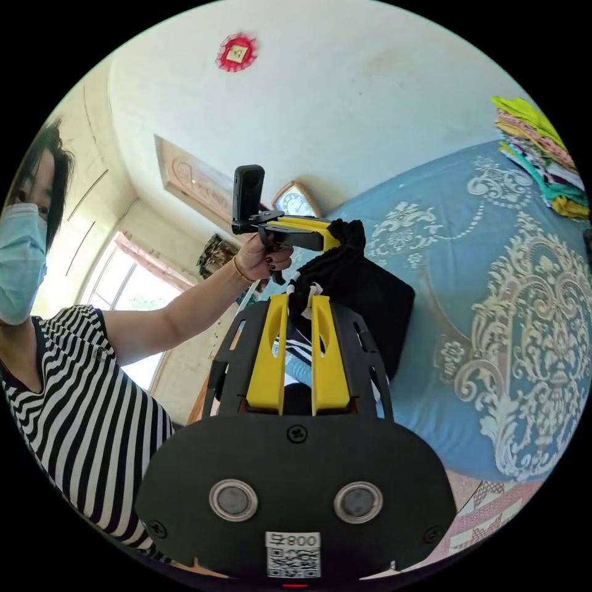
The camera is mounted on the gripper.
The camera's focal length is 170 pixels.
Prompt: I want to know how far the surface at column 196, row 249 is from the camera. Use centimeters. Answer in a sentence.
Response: The z-distance from the camera to the surface at column 196, row 249 is 310.3 centimeters.

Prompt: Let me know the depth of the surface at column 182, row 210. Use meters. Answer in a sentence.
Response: Looking through the camera, the surface at column 182, row 210 is about 2.304 meters away.

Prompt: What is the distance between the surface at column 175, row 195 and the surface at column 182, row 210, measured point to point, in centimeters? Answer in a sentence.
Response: The Euclidean distance from the surface at column 175, row 195 to the surface at column 182, row 210 measures 35.1 centimeters.

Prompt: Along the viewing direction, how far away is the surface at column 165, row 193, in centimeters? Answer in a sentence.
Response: In camera coordinates, the surface at column 165, row 193 has a depth of 199.7 centimeters.

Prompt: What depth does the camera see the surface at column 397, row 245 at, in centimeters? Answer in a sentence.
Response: Along the camera's viewing axis, the surface at column 397, row 245 is 51.3 centimeters out.

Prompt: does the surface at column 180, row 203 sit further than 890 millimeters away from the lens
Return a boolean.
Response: True

